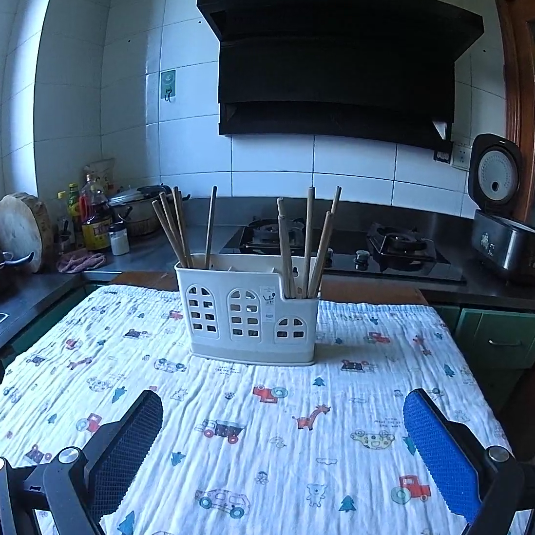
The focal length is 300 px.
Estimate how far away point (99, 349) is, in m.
0.452
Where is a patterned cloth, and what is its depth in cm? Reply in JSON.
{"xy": [282, 488], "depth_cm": 26.0}
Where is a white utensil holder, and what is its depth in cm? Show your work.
Position in the image: (239, 314)
Opposite edges: (182, 305), (317, 312)
Span in pixels = √((317 - 182)² + (312 - 305)²) = 135 px
Real span ≈ 18.8 cm
Depth = focal length · real span / span in pixels = 300 · 18.8 / 135 = 41.8 cm
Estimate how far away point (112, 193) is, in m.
1.151
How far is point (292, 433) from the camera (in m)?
0.322
